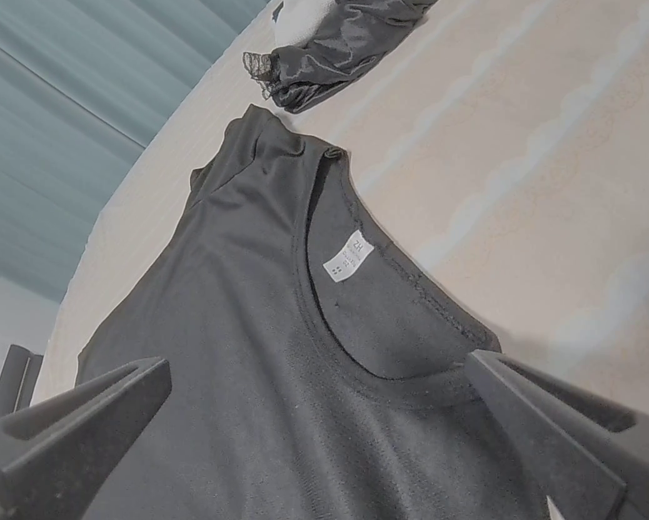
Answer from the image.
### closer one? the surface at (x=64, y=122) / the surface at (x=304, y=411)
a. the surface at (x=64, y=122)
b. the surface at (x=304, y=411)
b

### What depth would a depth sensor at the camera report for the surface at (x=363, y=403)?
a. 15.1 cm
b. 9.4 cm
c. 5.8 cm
a

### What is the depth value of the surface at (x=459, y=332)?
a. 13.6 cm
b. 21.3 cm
a

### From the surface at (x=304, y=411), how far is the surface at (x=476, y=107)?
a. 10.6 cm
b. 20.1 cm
b

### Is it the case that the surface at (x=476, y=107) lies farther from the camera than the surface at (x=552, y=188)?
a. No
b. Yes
b

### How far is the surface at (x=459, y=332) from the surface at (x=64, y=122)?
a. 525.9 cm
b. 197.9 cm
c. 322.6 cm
b

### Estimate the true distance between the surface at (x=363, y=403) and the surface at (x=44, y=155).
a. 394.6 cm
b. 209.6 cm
b

